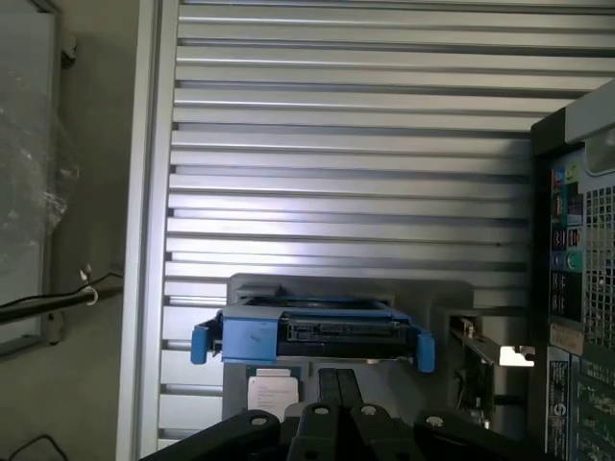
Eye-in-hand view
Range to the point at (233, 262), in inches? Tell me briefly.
The point at (233, 262) has a depth from the camera of 13.5 inches.

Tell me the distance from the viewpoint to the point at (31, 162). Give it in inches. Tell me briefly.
Seen from the camera, the point at (31, 162) lies at a depth of 41.1 inches.

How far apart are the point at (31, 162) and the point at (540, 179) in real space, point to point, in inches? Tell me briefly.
Between the point at (31, 162) and the point at (540, 179), the distance is 47.9 inches.

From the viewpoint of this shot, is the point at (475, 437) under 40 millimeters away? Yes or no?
No.

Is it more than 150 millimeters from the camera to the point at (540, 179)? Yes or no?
Yes.

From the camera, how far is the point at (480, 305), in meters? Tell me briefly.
The point at (480, 305) sits 0.337 meters from the camera.

